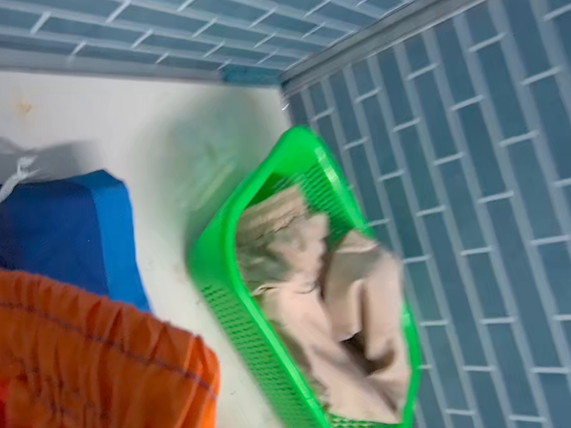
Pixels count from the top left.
- 790 millimetres — is the spot at (316,422) closer than that to the camera? Answer yes or no.
- Yes
- 1000 millimetres — is the spot at (536,329) closer than that to the camera? Answer yes or no.
- Yes
- 300 millimetres — is the spot at (56,152) closer than that to the camera? Answer yes or no.
- No
- 200 millimetres — is the spot at (21,98) closer than that to the camera? Answer yes or no.
- No
- 400 millimetres — is the spot at (388,77) closer than that to the camera? Answer yes or no.
- No
- 1000 millimetres — is the spot at (264,139) closer than that to the camera? Answer yes or no.
- Yes
- Guess how far the spot at (529,289) is from the lens. Use a full sentence.
- The camera is separated from the spot at (529,289) by 688 millimetres.
